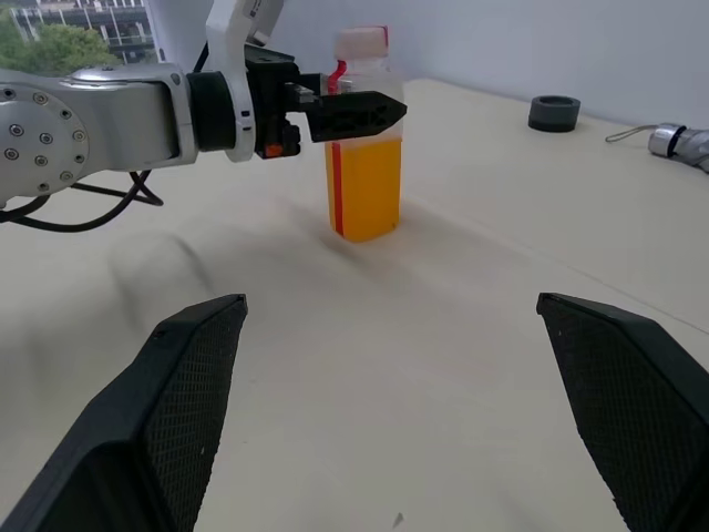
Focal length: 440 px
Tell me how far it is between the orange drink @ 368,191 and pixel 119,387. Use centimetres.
30.8 cm
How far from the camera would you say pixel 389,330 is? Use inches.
11.0 in
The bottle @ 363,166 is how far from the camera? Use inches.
13.6 in
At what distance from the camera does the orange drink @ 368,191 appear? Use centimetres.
35.7 cm
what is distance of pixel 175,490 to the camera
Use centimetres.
6.4 cm
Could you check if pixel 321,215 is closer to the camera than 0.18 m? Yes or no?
no
